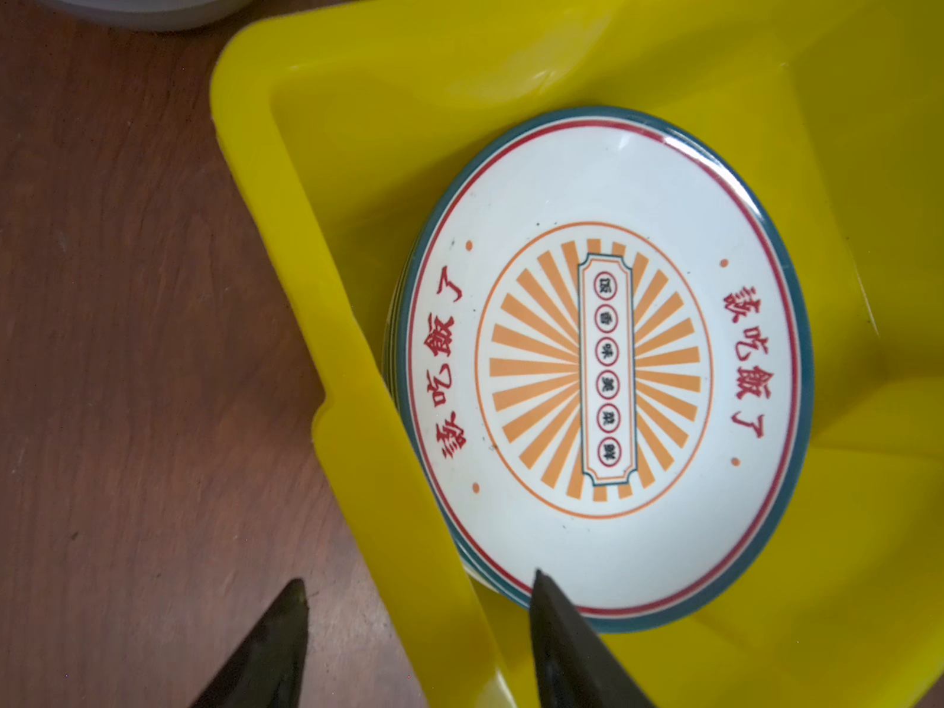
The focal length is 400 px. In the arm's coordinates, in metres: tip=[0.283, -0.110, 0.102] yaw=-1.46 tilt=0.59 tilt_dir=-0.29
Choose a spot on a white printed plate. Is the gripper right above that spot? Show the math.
White printed plate: at (599, 367)
Spot straight below the gripper: (418, 599)
Gap right in the picture ≈ 0.100 m
Gap up in the picture ≈ 0.057 m
Picture right, in the arm's axes = (cos(yaw), sin(yaw)) = (cos(-1.46), sin(-1.46)) = (0.111, -0.994)
Picture up, in the arm's axes = (-sin(yaw), cos(yaw)) = (0.994, 0.111)
Move = gap right × picture right + gap up × picture up = 0.100 × (0.111, -0.994) + 0.057 × (0.994, 0.111) = (0.068, -0.093) m
New position = tip + move = (0.283, -0.110) + (0.068, -0.093) = (0.351, -0.203) m
Length of the move = √(0.068² + (-0.093)²) = 0.115 m
Lined up (within 0.02 m)? 0.115 ≥ 0.02, so no
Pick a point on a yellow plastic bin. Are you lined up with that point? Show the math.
Yellow plastic bin: at (843, 99)
Spot straight below the gripper: (418, 599)
Gap right in the picture ≈ 0.297 m
Gap up in the picture ≈ 0.222 m
Picture right, in the arm's axes = (cos(yaw), sin(yaw)) = (cos(-1.46), sin(-1.46)) = (0.111, -0.994)
Picture up, in the arm's axes = (-sin(yaw), cos(yaw)) = (0.994, 0.111)
Move = gap right × picture right + gap up × picture up = 0.297 × (0.111, -0.994) + 0.222 × (0.994, 0.111) = (0.254, -0.271) m
New position = tip + move = (0.283, -0.110) + (0.254, -0.271) = (0.537, -0.381) m
Length of the move = √(0.254² + (-0.271)²) = 0.371 m
Lined up (within 0.02 m)? 0.371 ≥ 0.02, so no
